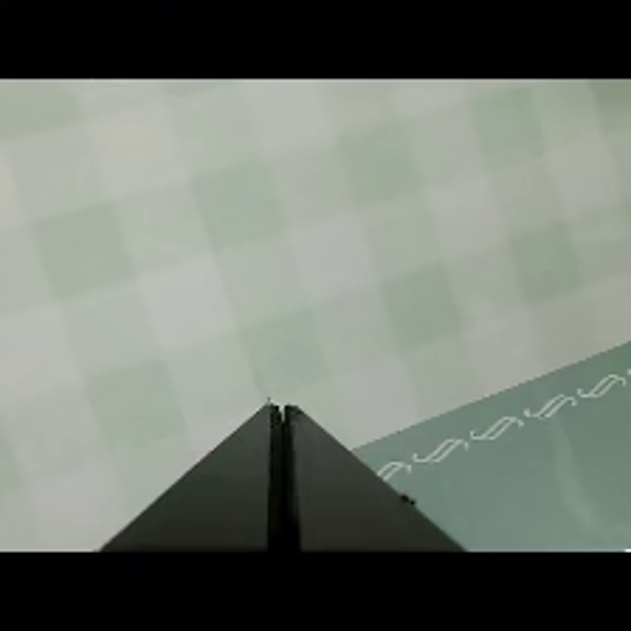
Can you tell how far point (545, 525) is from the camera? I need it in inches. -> Approximately 14.7 in
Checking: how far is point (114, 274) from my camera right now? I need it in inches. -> Approximately 12.7 in
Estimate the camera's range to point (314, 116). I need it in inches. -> Approximately 13.6 in
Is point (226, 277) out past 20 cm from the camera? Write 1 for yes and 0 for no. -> 1
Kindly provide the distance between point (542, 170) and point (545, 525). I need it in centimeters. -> Approximately 19.7 cm
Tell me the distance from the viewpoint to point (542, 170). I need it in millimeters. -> Approximately 375 mm
